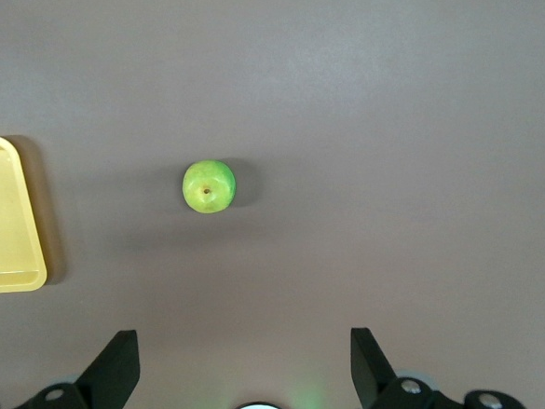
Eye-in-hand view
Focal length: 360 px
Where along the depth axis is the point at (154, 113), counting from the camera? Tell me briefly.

Depth: 56.6 cm.

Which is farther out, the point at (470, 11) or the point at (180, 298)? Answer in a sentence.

The point at (180, 298) lies farther out.

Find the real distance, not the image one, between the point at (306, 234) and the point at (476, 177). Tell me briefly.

~29.5 cm

